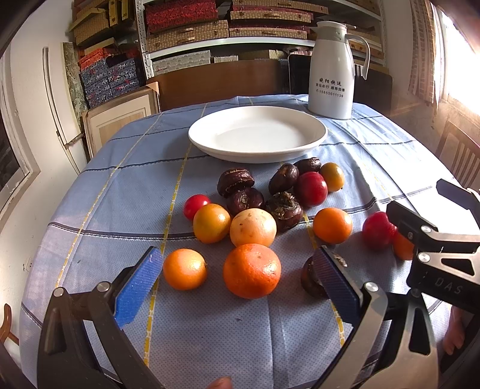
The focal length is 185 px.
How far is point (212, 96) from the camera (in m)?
1.074
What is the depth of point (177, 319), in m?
0.124
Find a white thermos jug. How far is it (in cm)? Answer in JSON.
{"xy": [331, 70], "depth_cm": 35.4}
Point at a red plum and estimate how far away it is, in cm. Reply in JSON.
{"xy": [311, 189], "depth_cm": 18.9}
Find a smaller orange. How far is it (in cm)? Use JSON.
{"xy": [184, 269], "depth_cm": 13.1}
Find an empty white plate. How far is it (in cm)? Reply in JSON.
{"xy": [258, 135], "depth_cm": 35.0}
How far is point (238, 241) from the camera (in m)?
0.157
